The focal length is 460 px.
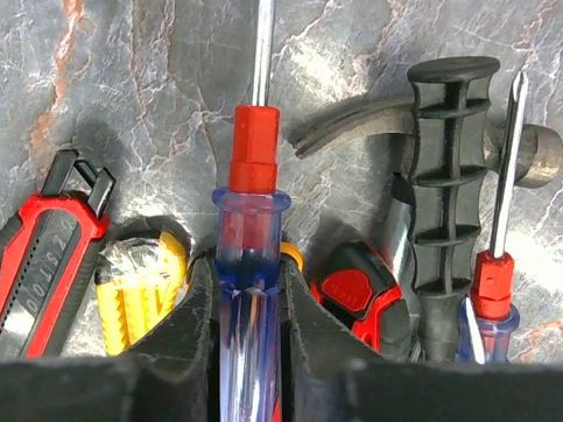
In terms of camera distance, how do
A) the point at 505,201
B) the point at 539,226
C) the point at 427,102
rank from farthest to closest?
1. the point at 539,226
2. the point at 505,201
3. the point at 427,102

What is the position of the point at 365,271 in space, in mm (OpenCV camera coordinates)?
(27, 20, 149)

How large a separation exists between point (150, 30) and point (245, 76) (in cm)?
3.2

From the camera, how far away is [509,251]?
17.7 cm

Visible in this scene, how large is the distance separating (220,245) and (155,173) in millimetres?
41

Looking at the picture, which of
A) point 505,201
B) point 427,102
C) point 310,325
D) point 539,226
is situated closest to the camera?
point 310,325

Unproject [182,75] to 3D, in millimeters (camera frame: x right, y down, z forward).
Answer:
(-32, -43, 145)

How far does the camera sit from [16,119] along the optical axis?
145 millimetres

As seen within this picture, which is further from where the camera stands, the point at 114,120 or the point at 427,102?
the point at 114,120

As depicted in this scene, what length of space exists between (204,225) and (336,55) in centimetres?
7.3

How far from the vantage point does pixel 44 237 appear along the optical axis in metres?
0.146

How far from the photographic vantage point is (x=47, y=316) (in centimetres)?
15.6

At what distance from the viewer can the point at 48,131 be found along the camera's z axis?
0.148 m

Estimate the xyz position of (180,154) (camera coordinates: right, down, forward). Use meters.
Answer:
(-0.034, -0.019, 0.154)

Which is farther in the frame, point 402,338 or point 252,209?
point 402,338

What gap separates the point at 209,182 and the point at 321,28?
0.203 ft

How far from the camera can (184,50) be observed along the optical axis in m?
0.142

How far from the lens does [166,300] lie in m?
0.163

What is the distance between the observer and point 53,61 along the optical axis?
0.140 metres

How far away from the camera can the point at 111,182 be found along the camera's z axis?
143mm

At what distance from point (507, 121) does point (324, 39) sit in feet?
0.197

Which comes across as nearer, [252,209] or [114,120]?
[252,209]

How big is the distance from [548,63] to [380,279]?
0.089m
